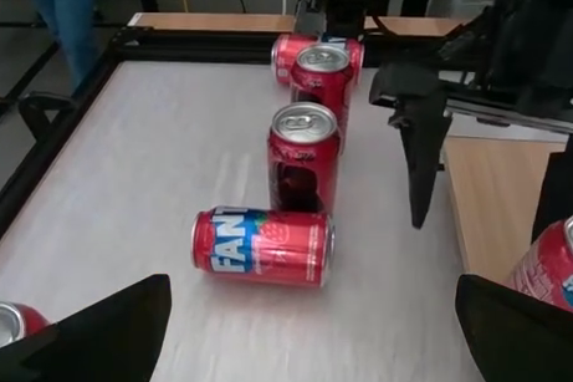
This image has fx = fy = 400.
- How wide does the hand have to open to take the red can at (267, 246)? A rough figure will do.
- Around 61 mm
- Depth reading at the red can at (267, 246)? A rough figure will do.
- Around 337 mm
- What is the maximum extent of the red can at (267, 246)? A rough figure will do.
- Around 119 mm
